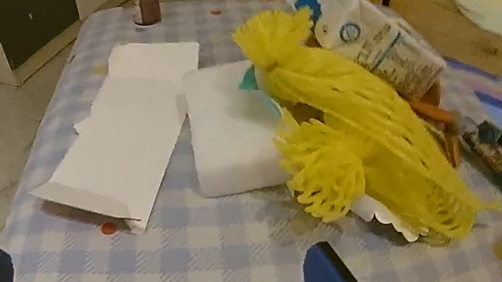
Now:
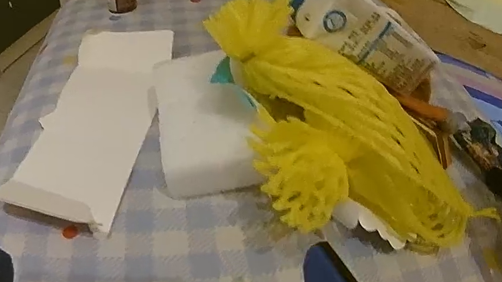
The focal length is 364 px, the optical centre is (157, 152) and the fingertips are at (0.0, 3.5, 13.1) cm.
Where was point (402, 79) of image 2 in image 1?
[412, 85]
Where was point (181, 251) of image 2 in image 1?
[214, 244]
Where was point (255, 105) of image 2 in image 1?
[279, 110]
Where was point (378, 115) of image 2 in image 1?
[390, 117]
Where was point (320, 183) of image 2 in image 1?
[339, 179]
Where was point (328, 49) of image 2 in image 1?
[345, 58]
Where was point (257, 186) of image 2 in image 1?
[282, 184]
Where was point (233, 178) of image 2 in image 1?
[261, 177]
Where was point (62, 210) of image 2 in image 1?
[102, 207]
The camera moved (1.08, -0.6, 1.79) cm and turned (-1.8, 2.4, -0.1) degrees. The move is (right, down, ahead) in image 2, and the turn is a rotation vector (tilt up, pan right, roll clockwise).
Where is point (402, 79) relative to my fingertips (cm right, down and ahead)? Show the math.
Same point in image 1: (412, 85)
Lens distortion: too large to triangulate
Depth ≈ 19.8 cm
Right of the camera ≈ 16.3 cm
Down from the camera ≈ -4.9 cm
Offset = (right, down, depth) − fingertips = (16.3, -4.9, 19.8) − (0.0, 3.5, 13.1) = (16.3, -8.4, 6.7) cm
Between the fingers? no
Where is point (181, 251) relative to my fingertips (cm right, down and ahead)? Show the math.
Same point in image 1: (214, 244)
Lens distortion: small
Corrected for the turn = (214, 244) rotated by (1.8, -2.4, 0.1) degrees = (198, 232)
Disparity in y = 232 − 251 = -19 px
Pixels from centre = 232 − 152 = 80 px
Depth = (focal length × move down − pixels from centre × move ahead) ÷ disparity = (364 × (-0.6) − 80 × 1.79) ÷ (-19) = (-218.4 − 143.2) ÷ (-19) = -361.6 ÷ (-19) = 19.0 cm
Right of the camera = (x − centre x) × depth ÷ focal length = (181 − 157) × 19.0 ÷ 364 = 1.3 cm
Down from the camera = (y − centre y) × depth ÷ focal length = (251 − 152) × 19.0 ÷ 364 = 5.2 cm
Offset = (right, down, depth) − fingertips = (1.3, 5.2, 19.0) − (0.0, 3.5, 13.1) = (1.3, 1.7, 5.9) cm
Between the fingers? no
